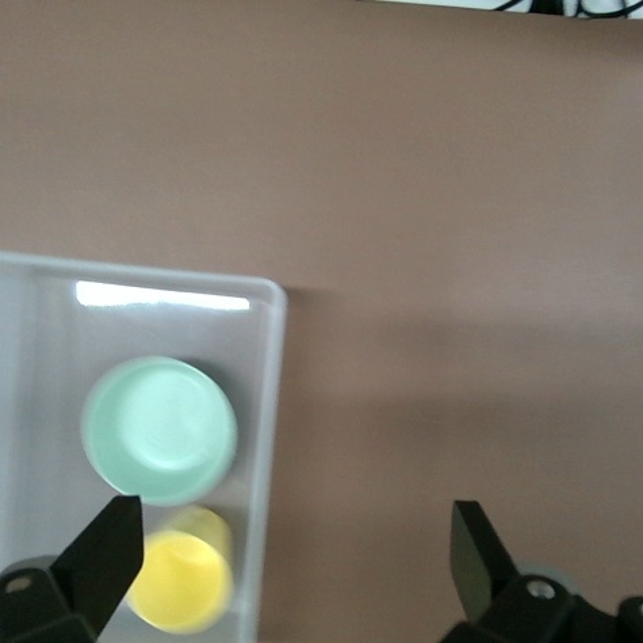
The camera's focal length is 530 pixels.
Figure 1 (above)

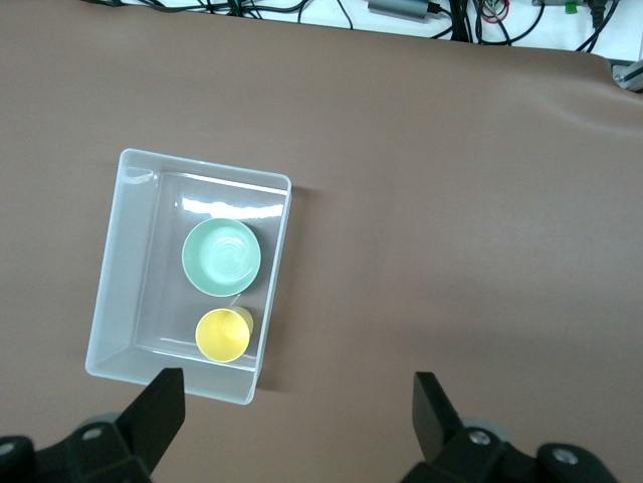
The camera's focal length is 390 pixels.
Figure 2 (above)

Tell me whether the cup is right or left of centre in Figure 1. Left
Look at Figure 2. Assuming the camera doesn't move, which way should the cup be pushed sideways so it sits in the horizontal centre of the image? Right
